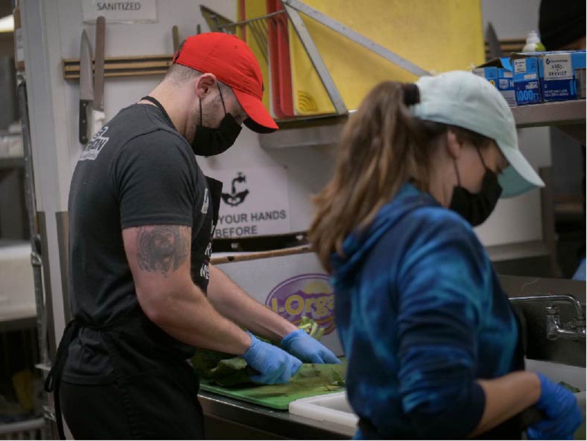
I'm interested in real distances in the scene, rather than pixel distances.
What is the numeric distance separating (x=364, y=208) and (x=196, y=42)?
1.09m

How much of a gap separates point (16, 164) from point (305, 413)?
3.34 meters

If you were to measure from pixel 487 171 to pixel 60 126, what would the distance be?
1824 mm

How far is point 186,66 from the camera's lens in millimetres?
2291

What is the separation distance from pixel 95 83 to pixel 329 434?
55.9 inches

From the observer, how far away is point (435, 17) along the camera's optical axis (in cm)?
289

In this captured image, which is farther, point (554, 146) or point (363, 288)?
point (554, 146)

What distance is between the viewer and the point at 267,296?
2.88 m

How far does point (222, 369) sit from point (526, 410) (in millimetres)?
1220

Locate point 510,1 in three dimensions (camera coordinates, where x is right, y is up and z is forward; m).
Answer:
(0.82, 0.82, 3.48)

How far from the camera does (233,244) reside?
117 inches

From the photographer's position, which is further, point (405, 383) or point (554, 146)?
point (554, 146)

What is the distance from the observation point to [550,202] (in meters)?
3.55

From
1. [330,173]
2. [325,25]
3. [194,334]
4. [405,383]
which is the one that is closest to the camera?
[405,383]

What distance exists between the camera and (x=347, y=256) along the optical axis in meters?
1.37

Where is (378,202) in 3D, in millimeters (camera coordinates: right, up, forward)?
(123, 27, 1341)

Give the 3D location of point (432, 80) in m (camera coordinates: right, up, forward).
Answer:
(0.21, 0.21, 1.42)

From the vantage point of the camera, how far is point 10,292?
4250mm

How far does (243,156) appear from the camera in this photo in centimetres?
313

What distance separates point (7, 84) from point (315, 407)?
4691 mm

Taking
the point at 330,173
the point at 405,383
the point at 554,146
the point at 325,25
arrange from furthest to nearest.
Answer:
the point at 554,146
the point at 330,173
the point at 325,25
the point at 405,383

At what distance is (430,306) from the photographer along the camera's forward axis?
4.01 ft

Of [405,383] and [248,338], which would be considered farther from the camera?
[248,338]
